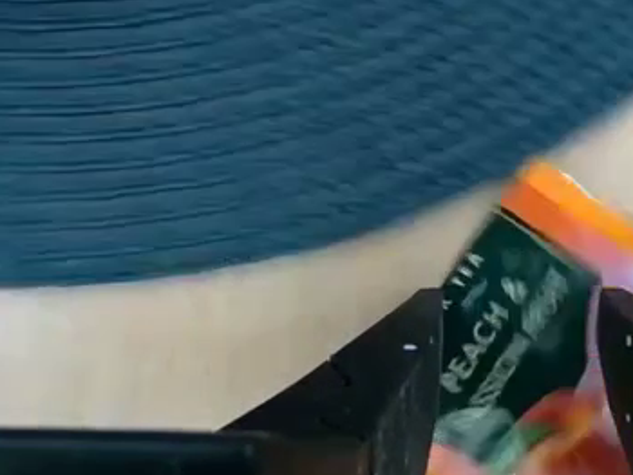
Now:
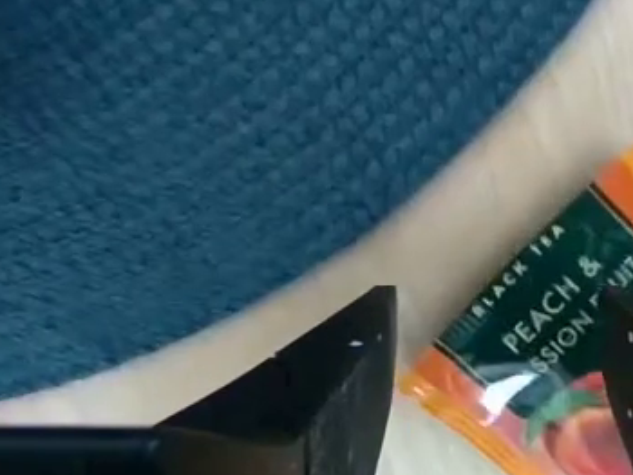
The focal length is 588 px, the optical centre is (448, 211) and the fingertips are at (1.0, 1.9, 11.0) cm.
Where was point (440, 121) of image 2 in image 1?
[459, 156]
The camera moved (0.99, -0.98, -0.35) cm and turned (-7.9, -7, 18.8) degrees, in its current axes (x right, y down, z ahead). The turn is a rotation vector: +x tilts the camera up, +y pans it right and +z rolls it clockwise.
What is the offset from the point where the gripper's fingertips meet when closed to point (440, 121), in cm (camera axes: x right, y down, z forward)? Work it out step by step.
Same point in image 1: (459, 156)
Lens distortion: small
With the camera's turn undone = (459, 156) rotated by (7.9, 7, -18.8) degrees = (499, 61)
Disparity in y = 61 − 121 = -60 px
Pixels from centre = 61 − 211 = -150 px
Depth = (focal length × move down − pixels from centre × move ahead) ÷ disparity = (588 × (-0.98) − (-150) × (-0.35)) ÷ (-60) = (-576.24 − 52.5) ÷ (-60) = -628.74 ÷ (-60) = 10.5 cm
Right of the camera = (x − centre x) × depth ÷ focal length = (440 − 448) × 10.5 ÷ 588 = -0.1 cm
Down from the camera = (y − centre y) × depth ÷ focal length = (121 − 211) × 10.5 ÷ 588 = -1.6 cm
Offset = (right, down, depth) − fingertips = (-0.1, -1.6, 10.5) − (1.0, 1.9, 11.0) = (-1.1, -3.5, -0.5) cm
Between the fingers? no
